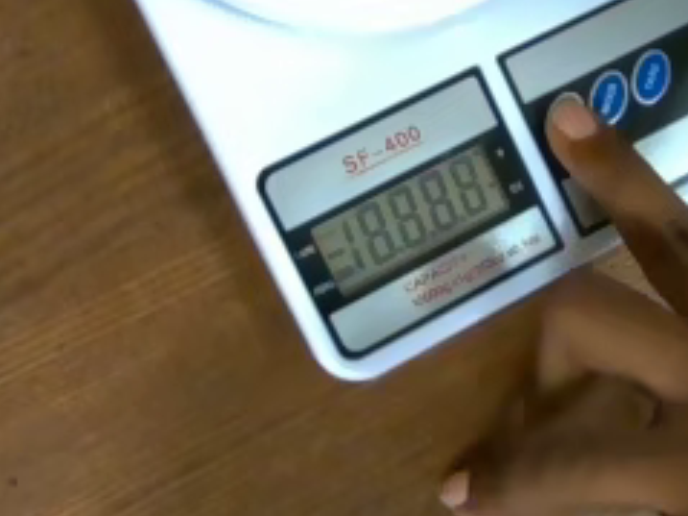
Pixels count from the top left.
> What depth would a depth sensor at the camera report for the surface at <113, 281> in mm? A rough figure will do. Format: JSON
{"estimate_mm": 263}
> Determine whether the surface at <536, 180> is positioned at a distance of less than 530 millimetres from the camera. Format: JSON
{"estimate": true}
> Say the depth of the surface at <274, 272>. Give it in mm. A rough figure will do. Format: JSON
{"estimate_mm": 248}
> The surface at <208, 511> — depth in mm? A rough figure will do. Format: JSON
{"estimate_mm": 261}
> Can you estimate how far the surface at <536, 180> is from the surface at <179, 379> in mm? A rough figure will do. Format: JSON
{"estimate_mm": 112}
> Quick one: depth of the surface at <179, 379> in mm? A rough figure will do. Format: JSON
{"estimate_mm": 263}
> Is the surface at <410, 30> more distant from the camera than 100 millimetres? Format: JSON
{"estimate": true}
